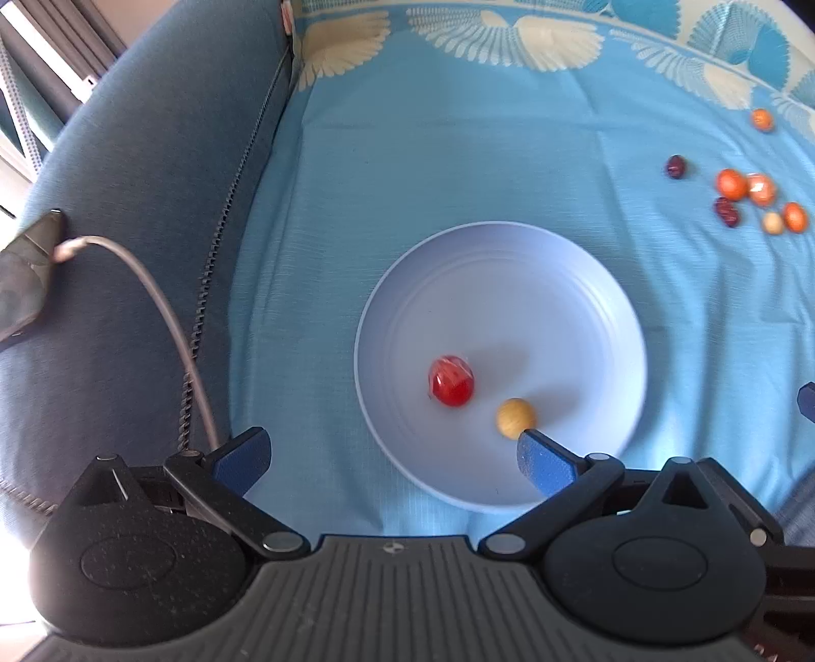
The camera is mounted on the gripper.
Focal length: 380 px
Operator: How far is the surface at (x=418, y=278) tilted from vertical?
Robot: 60°
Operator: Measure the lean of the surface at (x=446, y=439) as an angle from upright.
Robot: 83°
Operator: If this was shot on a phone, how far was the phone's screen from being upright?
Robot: 70°
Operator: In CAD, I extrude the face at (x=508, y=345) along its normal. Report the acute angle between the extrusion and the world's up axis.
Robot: 0°
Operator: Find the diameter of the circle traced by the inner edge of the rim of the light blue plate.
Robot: 7.3 inches
